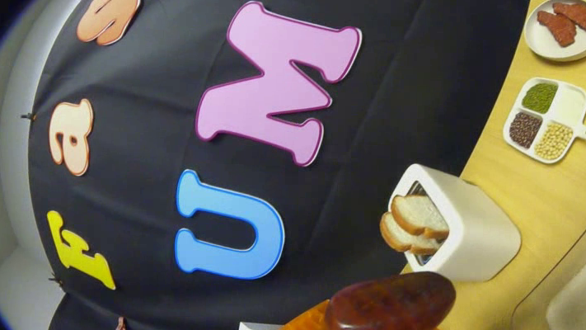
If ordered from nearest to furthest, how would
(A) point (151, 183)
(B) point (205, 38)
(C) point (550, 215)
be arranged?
1. (C) point (550, 215)
2. (B) point (205, 38)
3. (A) point (151, 183)

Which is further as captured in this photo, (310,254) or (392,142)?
(310,254)

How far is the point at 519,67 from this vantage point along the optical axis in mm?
386

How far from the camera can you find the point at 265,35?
0.541 m

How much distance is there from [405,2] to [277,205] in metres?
0.658

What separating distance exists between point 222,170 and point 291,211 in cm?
20.7

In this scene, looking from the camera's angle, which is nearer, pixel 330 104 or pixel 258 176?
pixel 330 104

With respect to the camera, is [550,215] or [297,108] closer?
[550,215]

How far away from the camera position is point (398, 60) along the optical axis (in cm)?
53.7

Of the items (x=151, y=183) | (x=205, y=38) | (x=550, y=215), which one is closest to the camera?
(x=550, y=215)

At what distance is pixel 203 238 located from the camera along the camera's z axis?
675 millimetres

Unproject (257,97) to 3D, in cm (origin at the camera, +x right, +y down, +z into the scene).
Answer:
(-8.5, -17.2, 58.2)

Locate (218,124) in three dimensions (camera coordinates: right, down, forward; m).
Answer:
(-0.178, -0.107, 0.603)

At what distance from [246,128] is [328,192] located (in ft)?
0.860

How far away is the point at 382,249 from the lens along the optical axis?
66.7cm

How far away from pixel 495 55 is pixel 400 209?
573mm

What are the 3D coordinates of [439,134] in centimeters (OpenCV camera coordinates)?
(35.6, -9.3, 57.6)

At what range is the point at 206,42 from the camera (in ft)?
1.815

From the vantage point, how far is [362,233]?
656mm

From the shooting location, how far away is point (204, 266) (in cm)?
67.6

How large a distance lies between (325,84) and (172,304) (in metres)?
0.820

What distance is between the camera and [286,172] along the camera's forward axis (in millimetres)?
625

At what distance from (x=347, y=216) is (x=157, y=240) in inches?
21.58
